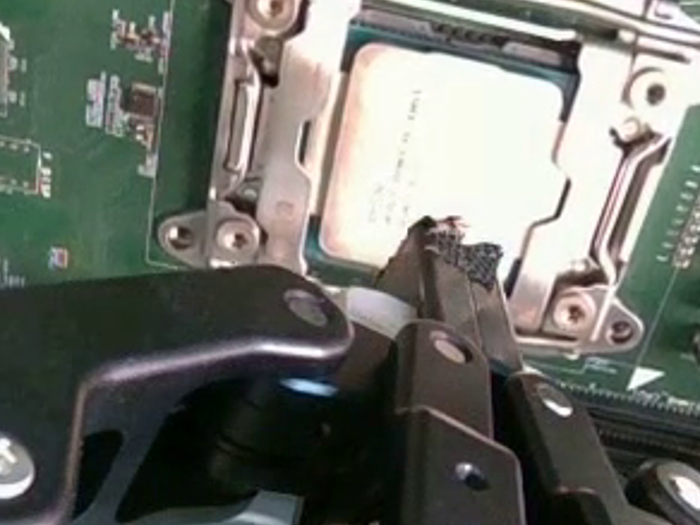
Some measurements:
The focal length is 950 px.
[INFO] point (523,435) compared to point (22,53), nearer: point (523,435)
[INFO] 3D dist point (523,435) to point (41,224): 12.4cm
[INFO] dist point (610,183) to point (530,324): 3.5cm
